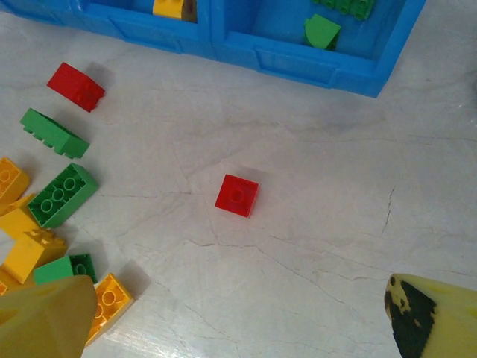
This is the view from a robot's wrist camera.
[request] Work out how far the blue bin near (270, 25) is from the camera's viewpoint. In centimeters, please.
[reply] Approximately 31.1 centimeters
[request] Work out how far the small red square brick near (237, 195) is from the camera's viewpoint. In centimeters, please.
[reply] Approximately 26.5 centimeters
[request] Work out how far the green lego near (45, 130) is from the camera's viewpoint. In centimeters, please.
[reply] Approximately 30.1 centimeters
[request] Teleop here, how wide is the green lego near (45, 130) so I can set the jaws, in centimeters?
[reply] Approximately 2.6 centimeters
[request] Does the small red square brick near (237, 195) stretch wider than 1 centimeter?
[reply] Yes
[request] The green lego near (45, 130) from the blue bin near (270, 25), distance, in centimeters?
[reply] Approximately 26.0 centimeters
